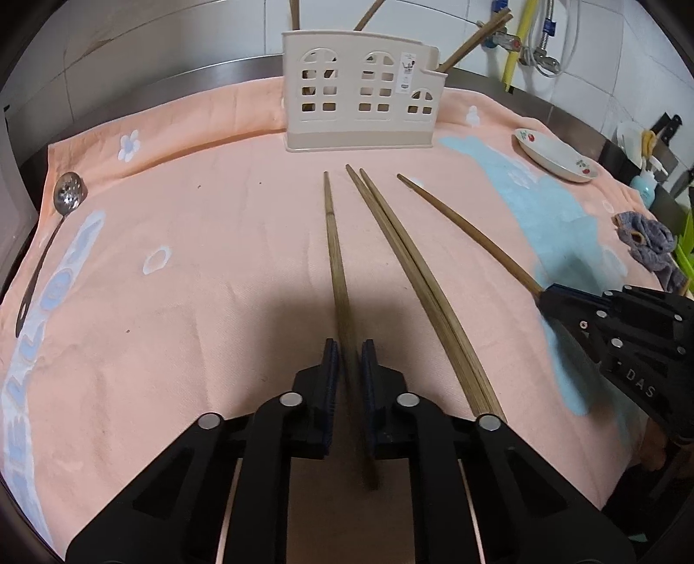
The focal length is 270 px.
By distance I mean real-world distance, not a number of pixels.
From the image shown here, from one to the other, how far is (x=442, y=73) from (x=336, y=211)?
232 millimetres

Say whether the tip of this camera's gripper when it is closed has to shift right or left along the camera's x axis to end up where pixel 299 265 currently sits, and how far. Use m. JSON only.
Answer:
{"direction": "left", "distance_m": 0.031}

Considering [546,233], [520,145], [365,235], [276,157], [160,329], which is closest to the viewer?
[160,329]

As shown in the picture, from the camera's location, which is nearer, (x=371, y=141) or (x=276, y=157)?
(x=276, y=157)

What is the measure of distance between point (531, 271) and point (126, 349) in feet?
0.938

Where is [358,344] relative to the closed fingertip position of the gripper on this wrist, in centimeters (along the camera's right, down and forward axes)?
(0.5, -0.3, 0.0)

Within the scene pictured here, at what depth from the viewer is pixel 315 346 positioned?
128 millimetres

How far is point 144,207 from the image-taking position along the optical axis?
20.2cm

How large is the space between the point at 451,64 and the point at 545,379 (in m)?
0.332

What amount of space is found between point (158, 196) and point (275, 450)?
272 mm

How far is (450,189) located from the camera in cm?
24.0

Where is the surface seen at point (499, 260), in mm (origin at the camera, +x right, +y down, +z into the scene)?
(112, -15, 177)

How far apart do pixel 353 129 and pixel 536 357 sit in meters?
0.280

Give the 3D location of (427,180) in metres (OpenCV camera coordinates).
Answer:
(0.079, -0.101, 0.248)

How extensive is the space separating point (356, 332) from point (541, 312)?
0.425ft

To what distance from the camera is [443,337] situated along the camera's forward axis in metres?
0.134

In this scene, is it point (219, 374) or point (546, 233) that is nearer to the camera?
point (219, 374)

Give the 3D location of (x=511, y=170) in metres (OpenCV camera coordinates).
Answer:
(0.229, -0.157, 0.306)

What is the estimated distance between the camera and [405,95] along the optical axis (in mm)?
247

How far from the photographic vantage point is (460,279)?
163 mm

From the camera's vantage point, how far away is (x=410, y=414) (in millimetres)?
69

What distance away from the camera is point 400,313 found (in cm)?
14.4

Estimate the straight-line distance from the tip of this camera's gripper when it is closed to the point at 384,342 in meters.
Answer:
0.018

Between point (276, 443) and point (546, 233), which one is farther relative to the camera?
point (546, 233)

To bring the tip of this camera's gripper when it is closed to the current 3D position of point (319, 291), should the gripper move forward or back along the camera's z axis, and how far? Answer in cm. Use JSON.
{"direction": "forward", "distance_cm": 2.0}

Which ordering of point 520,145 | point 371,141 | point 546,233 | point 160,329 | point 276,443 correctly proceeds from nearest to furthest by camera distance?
point 276,443
point 160,329
point 546,233
point 371,141
point 520,145

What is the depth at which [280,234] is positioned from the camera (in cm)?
18.0
